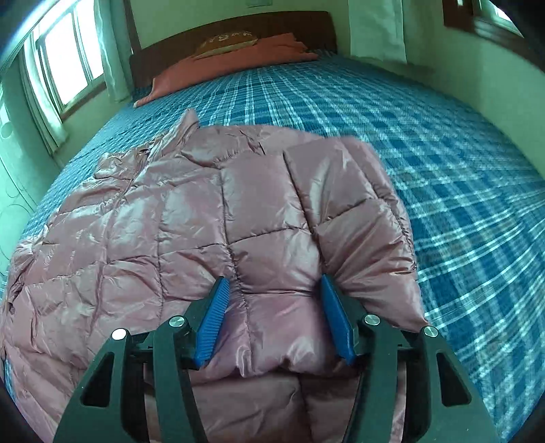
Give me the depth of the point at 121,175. Approximately 9.0 inches.
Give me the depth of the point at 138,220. Approximately 6.0 inches.
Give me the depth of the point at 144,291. Approximately 4.3 inches.
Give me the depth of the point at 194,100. Approximately 20.3 inches.
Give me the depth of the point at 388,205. Approximately 4.3 inches.
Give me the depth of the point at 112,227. Approximately 6.0 inches.
